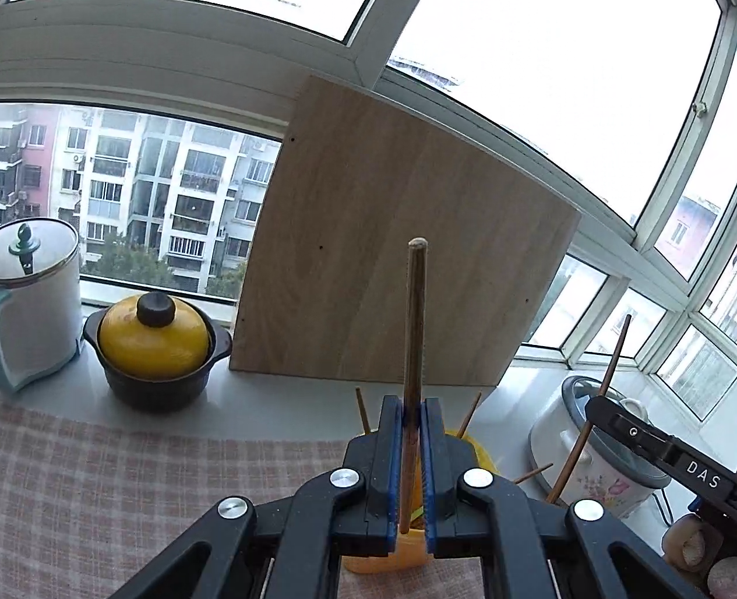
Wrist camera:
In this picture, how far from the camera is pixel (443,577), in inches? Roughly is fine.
That's 12in.
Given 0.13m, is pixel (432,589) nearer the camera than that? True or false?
False
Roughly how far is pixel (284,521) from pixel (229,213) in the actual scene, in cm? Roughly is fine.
I'd say 53cm.
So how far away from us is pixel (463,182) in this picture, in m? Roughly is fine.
Its depth is about 0.49m.
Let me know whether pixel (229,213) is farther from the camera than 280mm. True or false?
True
